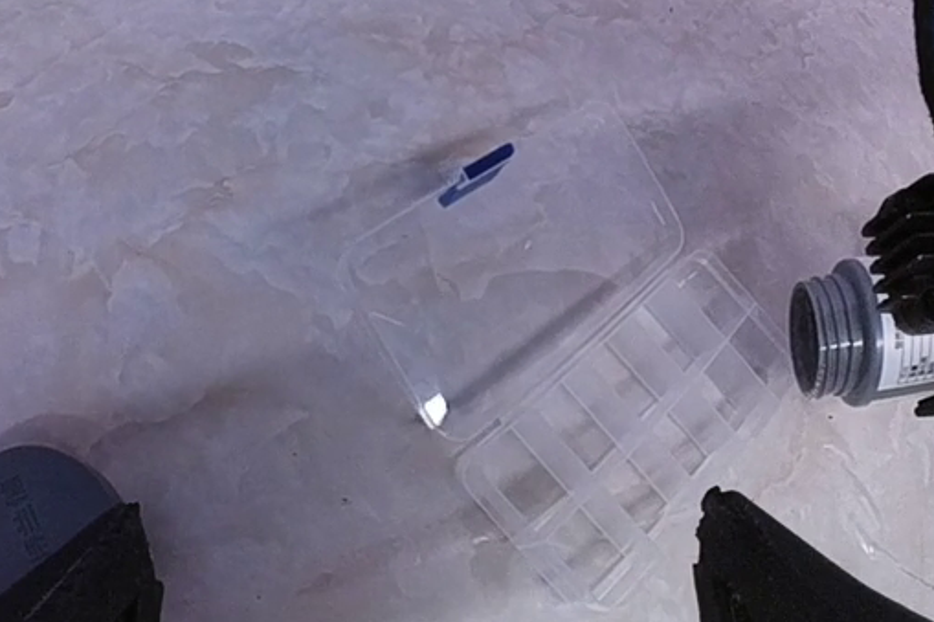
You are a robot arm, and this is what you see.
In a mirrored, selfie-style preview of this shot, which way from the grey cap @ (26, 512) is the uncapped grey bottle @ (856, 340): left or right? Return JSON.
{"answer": "left"}
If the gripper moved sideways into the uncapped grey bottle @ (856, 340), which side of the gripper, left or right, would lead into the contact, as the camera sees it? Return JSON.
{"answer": "right"}
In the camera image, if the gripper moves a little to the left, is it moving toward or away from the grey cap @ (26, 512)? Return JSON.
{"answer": "toward"}
